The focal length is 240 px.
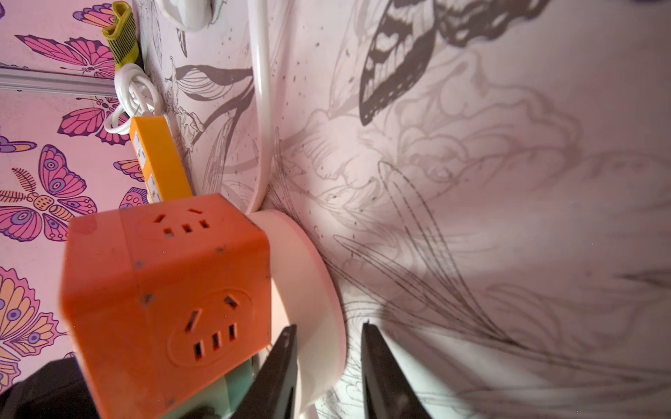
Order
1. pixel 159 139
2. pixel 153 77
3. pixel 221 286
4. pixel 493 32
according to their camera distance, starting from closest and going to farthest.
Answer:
pixel 493 32 < pixel 221 286 < pixel 159 139 < pixel 153 77

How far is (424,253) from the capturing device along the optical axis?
0.079 meters

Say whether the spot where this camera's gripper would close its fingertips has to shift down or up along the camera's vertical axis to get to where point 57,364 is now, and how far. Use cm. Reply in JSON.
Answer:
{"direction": "down", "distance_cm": 1.8}

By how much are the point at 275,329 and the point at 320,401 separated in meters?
0.079

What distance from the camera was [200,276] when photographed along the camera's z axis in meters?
0.079

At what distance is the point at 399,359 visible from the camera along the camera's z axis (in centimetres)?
9.6

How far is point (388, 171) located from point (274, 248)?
0.210 feet

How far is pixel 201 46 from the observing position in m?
0.190

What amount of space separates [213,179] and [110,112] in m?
0.672

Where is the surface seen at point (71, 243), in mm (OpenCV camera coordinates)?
(-87, 12, 79)

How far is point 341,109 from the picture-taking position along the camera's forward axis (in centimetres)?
9.5

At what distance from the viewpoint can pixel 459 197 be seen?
0.223 feet

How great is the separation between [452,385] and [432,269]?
0.127ft

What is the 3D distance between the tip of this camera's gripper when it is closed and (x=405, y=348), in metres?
0.029

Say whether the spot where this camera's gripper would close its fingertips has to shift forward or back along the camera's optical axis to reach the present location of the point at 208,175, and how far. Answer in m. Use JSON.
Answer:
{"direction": "forward", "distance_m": 0.142}

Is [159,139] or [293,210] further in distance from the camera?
[159,139]

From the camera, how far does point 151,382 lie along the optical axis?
0.079 metres

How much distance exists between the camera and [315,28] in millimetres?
97

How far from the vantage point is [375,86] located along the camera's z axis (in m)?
0.081

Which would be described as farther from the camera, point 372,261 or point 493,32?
point 372,261

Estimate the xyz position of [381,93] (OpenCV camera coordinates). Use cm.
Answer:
(1.8, -3.6, 8.0)

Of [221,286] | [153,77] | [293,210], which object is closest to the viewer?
[221,286]

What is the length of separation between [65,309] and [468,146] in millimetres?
114

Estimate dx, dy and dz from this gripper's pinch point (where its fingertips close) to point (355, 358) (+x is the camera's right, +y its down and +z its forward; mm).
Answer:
(12, 20, 21)

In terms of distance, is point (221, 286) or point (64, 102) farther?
point (64, 102)

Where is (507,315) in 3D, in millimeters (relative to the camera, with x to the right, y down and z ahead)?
(49, 28, 64)

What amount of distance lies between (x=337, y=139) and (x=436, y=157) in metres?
0.043
